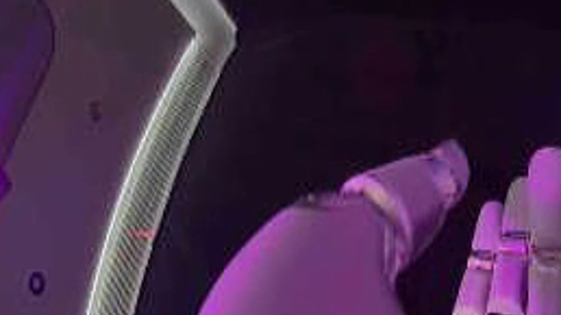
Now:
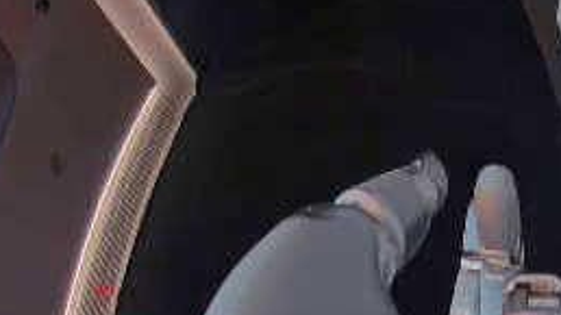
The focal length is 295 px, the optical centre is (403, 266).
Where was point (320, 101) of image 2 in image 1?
[362, 56]
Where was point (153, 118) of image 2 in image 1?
[191, 69]
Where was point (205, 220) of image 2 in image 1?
[243, 170]
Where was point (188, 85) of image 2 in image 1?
[227, 38]
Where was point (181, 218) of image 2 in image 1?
[219, 168]
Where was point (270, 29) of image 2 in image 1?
out of view
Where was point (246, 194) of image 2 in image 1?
[285, 146]
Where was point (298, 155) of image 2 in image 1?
[339, 109]
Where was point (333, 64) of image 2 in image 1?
[376, 20]
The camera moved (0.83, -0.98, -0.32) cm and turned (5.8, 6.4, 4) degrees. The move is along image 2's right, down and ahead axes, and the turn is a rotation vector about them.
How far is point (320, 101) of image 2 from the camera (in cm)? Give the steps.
In image 1: (362, 56)
Lens distortion: too large to triangulate
Estimated depth ≈ 105.8 cm
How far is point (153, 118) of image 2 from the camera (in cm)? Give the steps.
In image 1: (191, 69)
Lens distortion: too large to triangulate
Estimated depth ≈ 124.9 cm
